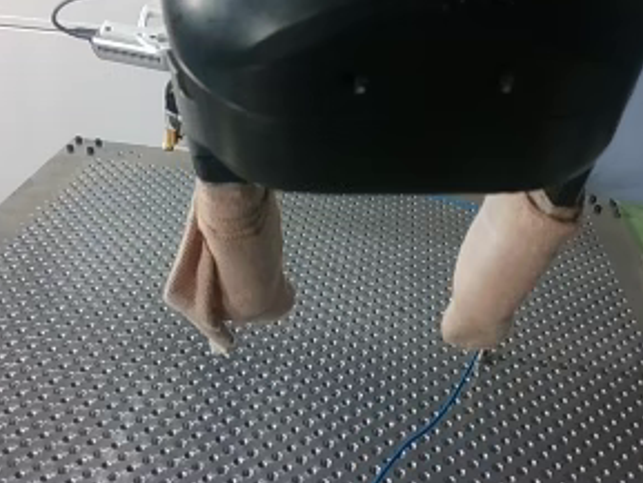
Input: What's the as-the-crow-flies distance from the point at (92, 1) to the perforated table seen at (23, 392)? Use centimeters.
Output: 121.9 centimetres
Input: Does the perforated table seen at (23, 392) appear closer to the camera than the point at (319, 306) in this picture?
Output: yep
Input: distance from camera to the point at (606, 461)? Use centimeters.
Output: 56.6 centimetres
